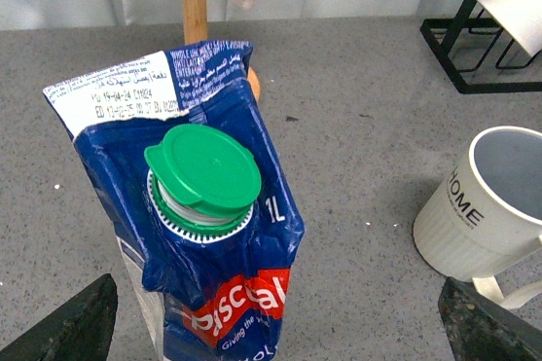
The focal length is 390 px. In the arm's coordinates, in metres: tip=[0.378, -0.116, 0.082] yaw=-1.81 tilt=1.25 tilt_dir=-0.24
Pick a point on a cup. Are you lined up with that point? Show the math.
Cup: pixel (520, 4)
Where the gripper would land if lowered straight down: (265, 357)
Error right in the picture ≈ 0.250 m
Error up in the picture ≈ 0.338 m
Picture right, in the arm's axes = (cos(yaw), sin(yaw)) = (cos(-1.81), sin(-1.81)) = (-0.237, -0.972)
Picture up, in the arm's axes = (-sin(yaw), cos(yaw)) = (0.972, -0.237)
Move = error right · picture right + error up · picture up = 0.250 · (-0.237, -0.972) + 0.338 · (0.972, -0.237) = (0.269, -0.323) m
New position = tip + move = (0.378, -0.116) + (0.269, -0.323) = (0.647, -0.439) m
Length of the move = √(0.269² + (-0.323)²) = 0.420 m
Lined up (within 0.02 m)? 0.420 ≥ 0.02, so no
